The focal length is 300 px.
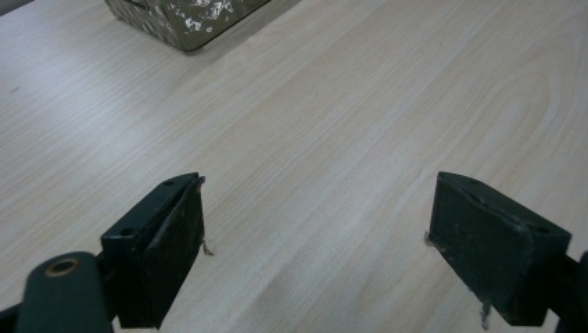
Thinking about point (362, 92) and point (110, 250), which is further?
point (362, 92)

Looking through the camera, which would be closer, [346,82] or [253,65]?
[346,82]

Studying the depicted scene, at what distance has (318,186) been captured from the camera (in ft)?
0.514

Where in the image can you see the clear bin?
(182, 20)

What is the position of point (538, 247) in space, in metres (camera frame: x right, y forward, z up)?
(0.050, 0.061, -0.016)

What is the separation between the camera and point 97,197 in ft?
0.578

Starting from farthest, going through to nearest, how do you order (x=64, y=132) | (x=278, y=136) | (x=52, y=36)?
(x=52, y=36), (x=64, y=132), (x=278, y=136)

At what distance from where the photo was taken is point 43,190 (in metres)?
0.187

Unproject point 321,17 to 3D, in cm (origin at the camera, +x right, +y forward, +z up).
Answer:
(2.3, 25.5, 12.7)

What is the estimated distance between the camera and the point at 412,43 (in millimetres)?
214

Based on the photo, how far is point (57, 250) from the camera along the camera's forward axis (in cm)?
15.8

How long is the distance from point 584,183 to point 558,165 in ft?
0.039

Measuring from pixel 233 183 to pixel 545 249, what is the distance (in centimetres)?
13.5

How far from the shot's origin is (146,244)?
0.067 m

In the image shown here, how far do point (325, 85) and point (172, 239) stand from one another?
155mm

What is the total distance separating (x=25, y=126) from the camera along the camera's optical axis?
0.757 ft

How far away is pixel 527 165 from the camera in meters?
0.144

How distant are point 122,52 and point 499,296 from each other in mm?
320
